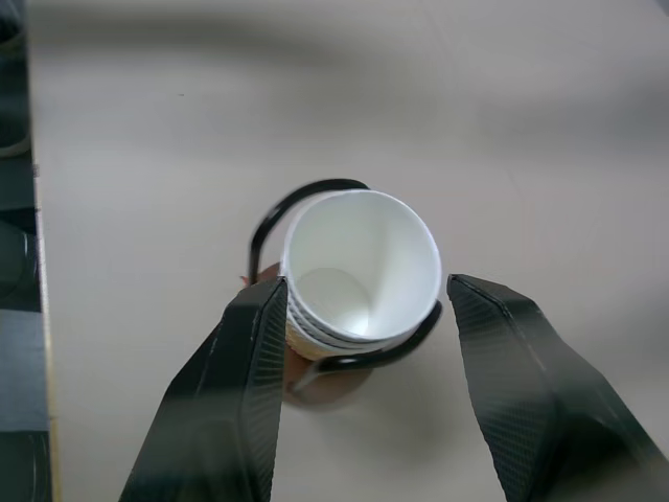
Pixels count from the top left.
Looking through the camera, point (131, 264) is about 28.8 centimeters away.
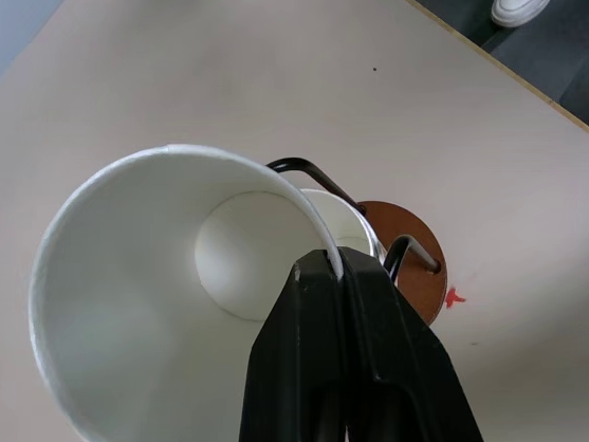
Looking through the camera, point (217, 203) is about 14.3 centimeters away.
